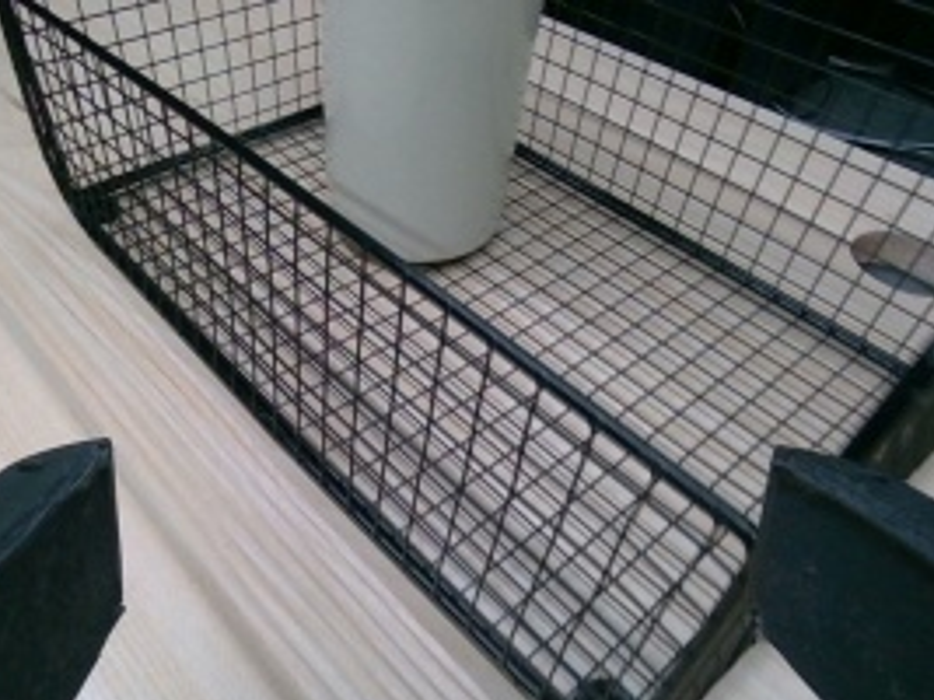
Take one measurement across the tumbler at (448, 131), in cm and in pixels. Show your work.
True size ≈ 7.3 cm
Edges: (327, 131), (515, 131)
Size in pixels = 515 − 327 = 188 px
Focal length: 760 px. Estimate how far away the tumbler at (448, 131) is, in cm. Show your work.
Depth = focal length × true size ÷ size in pixels = 760 × 7.3 ÷ 188 = 29.5 cm
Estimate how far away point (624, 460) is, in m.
0.261
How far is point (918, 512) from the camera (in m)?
0.075
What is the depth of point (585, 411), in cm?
13.5
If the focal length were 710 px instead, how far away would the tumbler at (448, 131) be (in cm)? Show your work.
Depth = focal length × true size ÷ size in pixels = 710 × 7.3 ÷ 188 = 27.6 cm
